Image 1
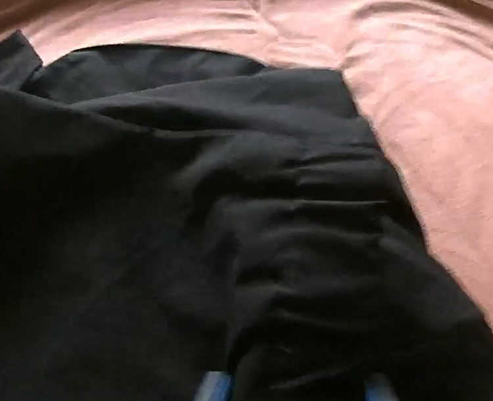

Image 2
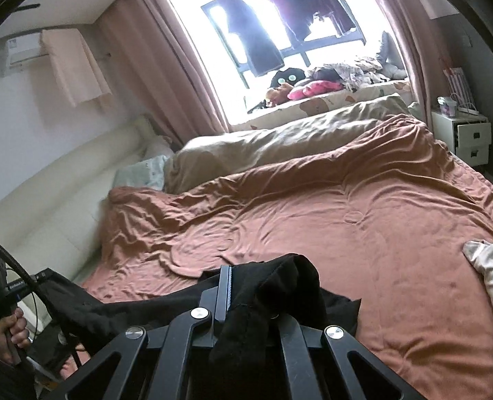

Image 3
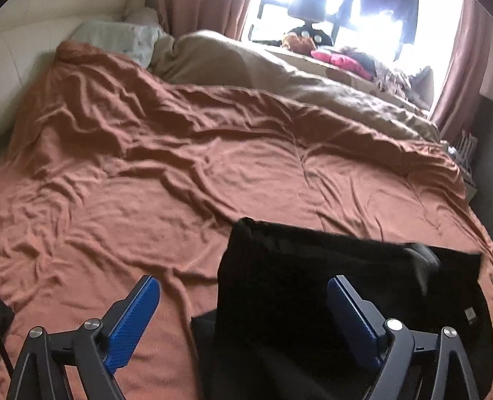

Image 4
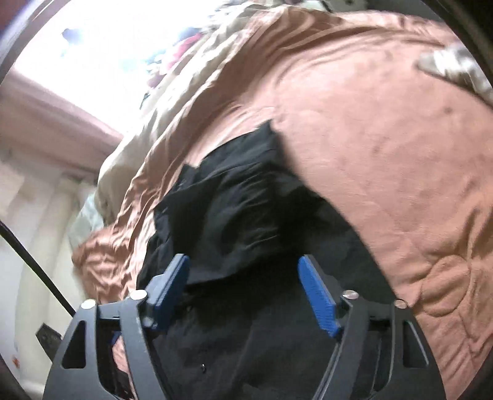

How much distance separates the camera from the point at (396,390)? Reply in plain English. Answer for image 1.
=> Looking through the camera, the point at (396,390) is about 10.3 cm away.
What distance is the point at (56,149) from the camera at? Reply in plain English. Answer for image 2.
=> The camera sees the point at (56,149) at a depth of 99.3 cm.
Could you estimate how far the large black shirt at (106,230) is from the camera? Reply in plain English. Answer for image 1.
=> The large black shirt at (106,230) lies at roughly 14.5 cm from the camera.
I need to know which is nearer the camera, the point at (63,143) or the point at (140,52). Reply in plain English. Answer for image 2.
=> In the depth comparison of the point at (63,143) and the point at (140,52), the closer one is the point at (63,143).
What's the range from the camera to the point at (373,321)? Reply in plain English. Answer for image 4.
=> The estimated depth of the point at (373,321) from the camera is 6.0 cm.
